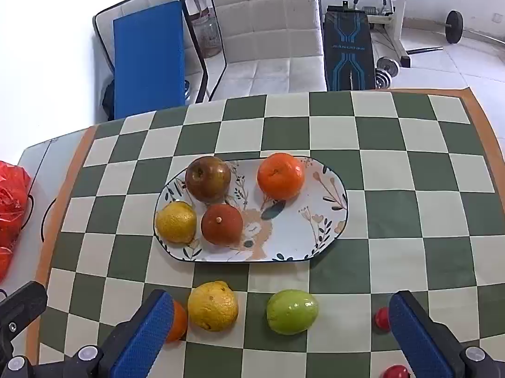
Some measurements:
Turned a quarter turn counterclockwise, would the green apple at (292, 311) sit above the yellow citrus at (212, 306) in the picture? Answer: Yes.
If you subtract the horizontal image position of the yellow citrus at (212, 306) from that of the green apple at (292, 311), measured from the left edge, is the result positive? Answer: Yes.
